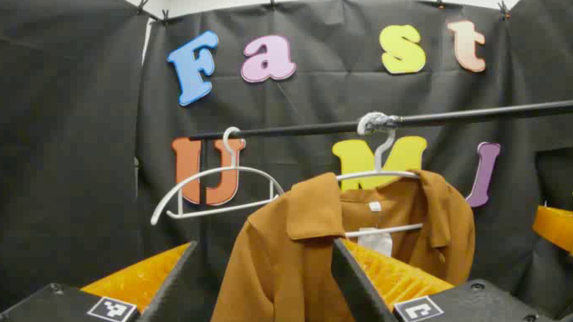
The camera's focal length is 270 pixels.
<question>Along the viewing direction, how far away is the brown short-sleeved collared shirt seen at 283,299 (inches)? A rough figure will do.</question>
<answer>13 inches</answer>
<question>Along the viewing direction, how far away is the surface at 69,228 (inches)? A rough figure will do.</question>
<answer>28 inches</answer>
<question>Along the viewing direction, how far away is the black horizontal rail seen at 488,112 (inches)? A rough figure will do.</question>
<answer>10 inches</answer>
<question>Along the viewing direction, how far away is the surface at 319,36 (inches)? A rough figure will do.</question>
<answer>38 inches</answer>
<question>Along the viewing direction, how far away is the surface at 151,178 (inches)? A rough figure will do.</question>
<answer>41 inches</answer>
